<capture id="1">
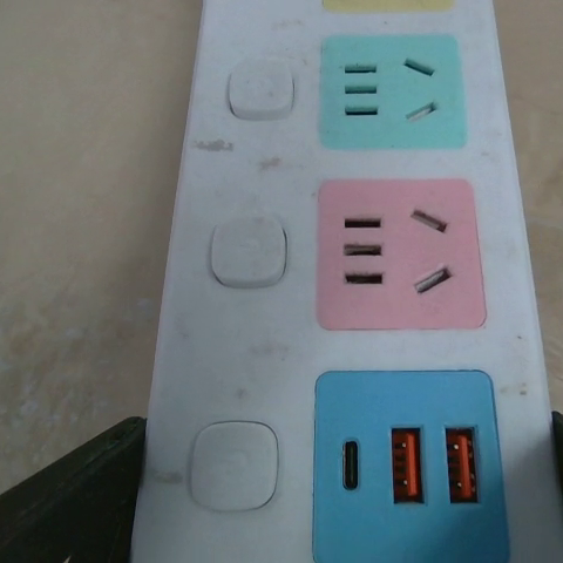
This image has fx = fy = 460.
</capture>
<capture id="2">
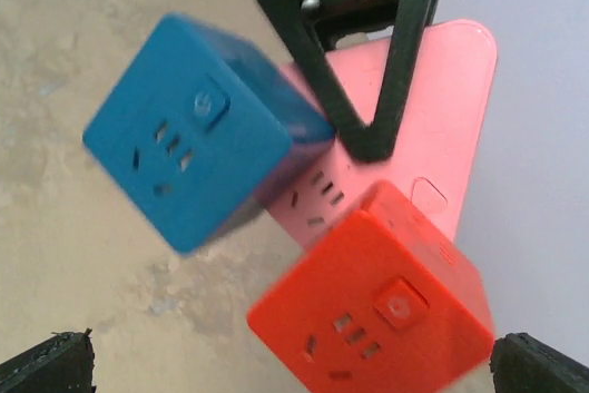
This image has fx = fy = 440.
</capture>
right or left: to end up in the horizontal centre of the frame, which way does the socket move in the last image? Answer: Left.
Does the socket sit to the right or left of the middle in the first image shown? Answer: Right.
